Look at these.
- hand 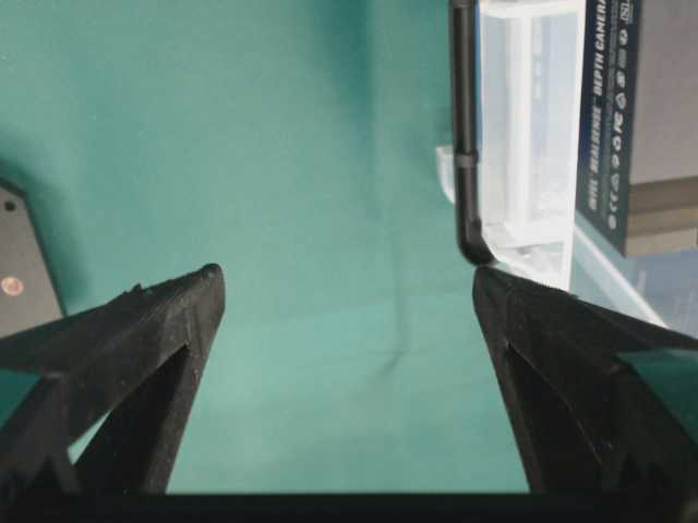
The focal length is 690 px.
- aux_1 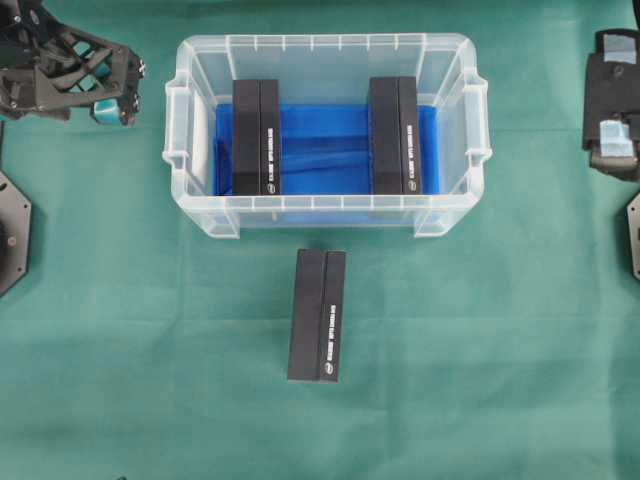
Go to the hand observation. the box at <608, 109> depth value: 272 millimetres
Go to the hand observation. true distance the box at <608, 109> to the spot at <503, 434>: 269 millimetres
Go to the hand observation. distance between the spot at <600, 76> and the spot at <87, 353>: 235 millimetres
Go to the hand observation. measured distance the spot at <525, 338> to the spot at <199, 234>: 277 millimetres
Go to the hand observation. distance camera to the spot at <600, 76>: 272 millimetres
